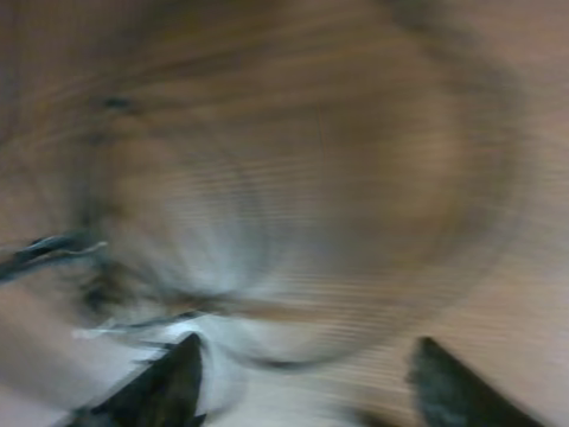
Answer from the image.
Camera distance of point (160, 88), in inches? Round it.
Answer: 6 in
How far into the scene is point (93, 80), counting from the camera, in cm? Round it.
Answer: 18 cm
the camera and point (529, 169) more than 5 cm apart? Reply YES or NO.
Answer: YES
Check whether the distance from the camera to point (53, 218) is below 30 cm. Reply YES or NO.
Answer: YES
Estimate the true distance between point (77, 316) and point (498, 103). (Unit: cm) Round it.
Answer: 24 cm
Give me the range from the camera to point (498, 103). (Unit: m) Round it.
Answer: 0.10 m
